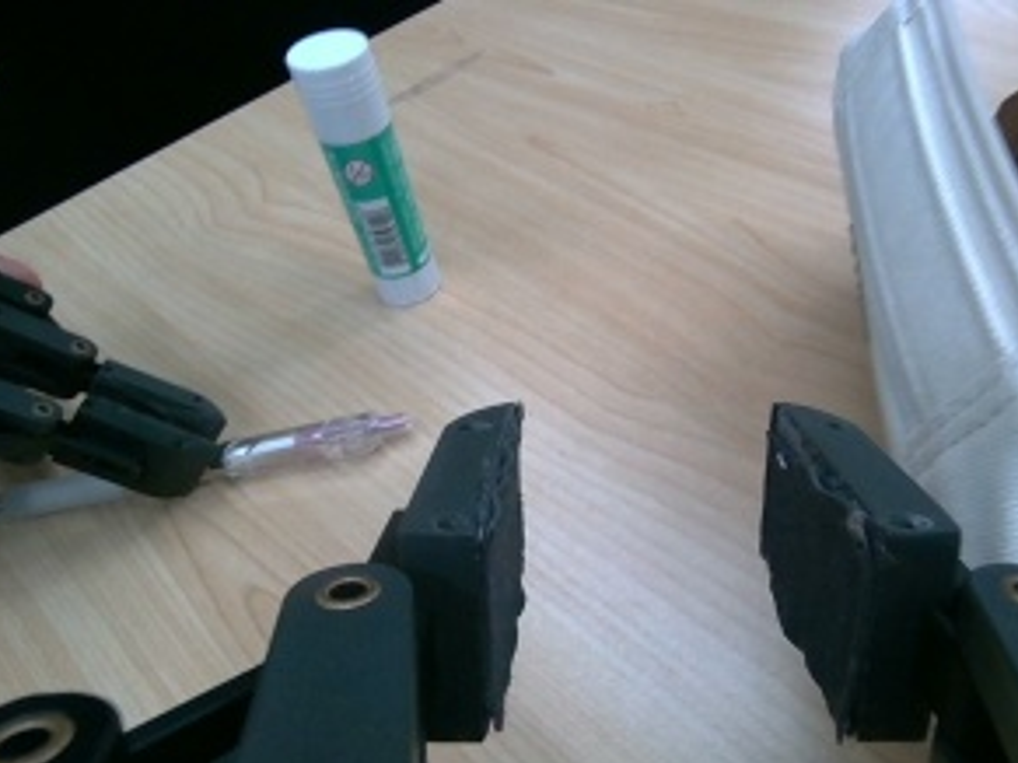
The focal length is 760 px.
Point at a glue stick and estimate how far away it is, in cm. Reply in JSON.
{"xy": [330, 61], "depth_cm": 22.7}
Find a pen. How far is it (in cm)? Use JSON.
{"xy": [341, 439], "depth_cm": 25.2}
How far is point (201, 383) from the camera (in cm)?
28.3
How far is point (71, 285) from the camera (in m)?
0.330
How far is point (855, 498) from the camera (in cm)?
7.8
